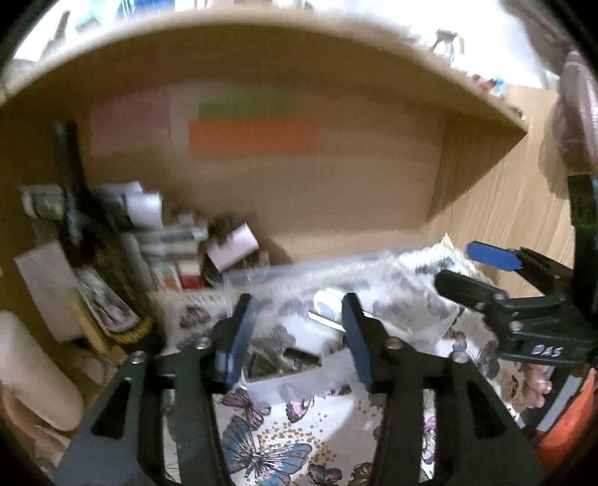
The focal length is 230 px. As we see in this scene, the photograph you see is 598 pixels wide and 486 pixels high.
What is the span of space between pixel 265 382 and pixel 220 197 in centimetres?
28.5

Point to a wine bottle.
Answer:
(71,187)

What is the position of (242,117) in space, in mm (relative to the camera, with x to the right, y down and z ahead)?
(-85, -186, 300)

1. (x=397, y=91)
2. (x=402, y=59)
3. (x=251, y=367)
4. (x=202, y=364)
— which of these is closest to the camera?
(x=202, y=364)

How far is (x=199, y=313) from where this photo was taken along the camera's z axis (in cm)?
28.7

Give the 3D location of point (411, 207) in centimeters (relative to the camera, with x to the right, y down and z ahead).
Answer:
(26.2, -7.9, 48.6)

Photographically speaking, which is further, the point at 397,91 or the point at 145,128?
the point at 397,91

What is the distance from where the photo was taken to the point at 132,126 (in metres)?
0.244

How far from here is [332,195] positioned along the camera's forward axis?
1.358 ft

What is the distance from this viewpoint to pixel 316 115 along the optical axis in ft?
1.086

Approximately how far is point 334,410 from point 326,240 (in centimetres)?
32.1

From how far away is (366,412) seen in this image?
0.191 m

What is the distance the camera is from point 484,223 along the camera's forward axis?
351mm

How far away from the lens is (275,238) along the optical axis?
0.418 meters

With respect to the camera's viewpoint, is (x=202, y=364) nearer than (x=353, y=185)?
Yes

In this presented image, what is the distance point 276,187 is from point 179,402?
0.355 meters

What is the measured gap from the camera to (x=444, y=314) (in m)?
0.321

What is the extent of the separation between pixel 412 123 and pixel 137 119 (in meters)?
0.497
